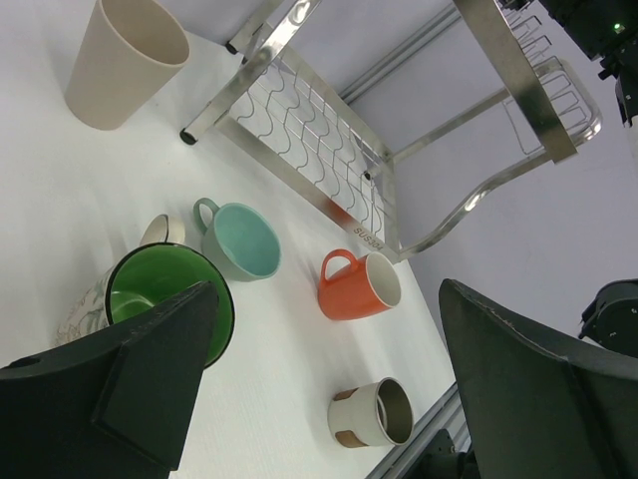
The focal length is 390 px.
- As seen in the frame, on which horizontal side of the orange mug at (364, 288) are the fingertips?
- Left.
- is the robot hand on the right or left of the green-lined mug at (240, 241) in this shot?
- Right.
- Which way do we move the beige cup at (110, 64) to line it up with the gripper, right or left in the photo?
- Right.
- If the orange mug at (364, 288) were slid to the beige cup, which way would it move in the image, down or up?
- Up.
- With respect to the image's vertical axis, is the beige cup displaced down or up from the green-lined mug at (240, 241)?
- Up.
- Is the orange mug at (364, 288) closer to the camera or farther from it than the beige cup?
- Farther.
